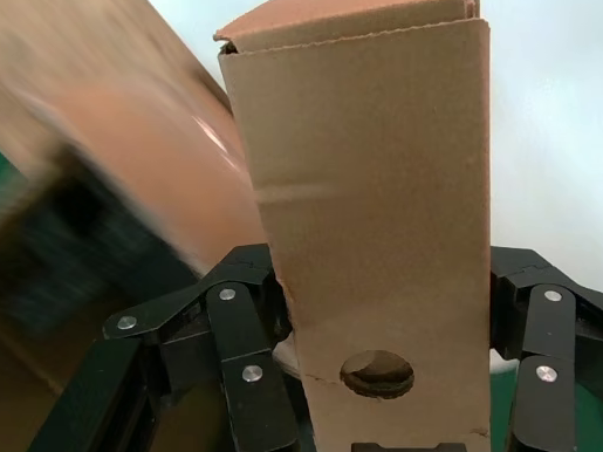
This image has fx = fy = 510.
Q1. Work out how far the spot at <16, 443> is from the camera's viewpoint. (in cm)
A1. 43.9

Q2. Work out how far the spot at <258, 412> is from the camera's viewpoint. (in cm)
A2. 8.9

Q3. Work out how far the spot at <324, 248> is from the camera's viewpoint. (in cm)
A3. 12.3

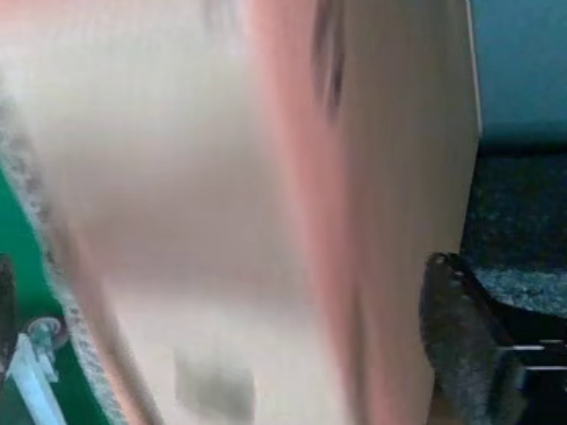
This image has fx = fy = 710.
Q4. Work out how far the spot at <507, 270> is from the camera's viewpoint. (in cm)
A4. 29.6

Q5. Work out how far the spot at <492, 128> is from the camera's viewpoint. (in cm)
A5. 36.1

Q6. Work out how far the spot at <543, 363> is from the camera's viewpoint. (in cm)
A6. 12.6

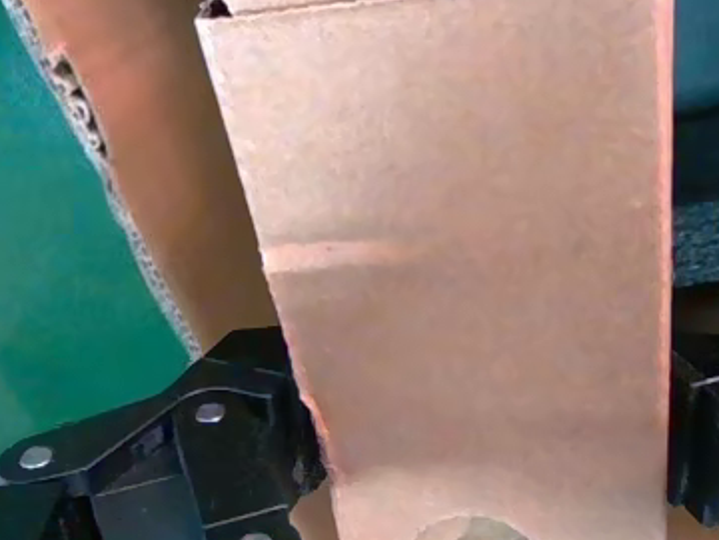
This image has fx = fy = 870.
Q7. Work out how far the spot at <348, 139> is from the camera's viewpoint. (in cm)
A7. 11.0

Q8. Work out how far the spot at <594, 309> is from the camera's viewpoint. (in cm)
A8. 11.6

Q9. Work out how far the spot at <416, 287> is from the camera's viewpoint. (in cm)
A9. 11.9

